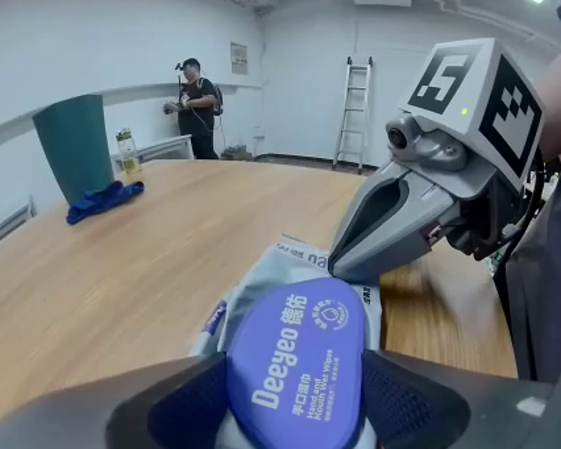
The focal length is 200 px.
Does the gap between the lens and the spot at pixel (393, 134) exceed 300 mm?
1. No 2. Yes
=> 1
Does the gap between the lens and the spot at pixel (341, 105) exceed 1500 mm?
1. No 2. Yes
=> 2
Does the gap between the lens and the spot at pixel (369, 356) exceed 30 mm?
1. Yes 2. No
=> 1
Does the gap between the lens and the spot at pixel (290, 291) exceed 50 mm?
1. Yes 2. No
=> 1
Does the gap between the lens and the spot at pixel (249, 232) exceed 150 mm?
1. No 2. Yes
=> 2
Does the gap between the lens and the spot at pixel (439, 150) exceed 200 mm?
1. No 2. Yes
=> 1
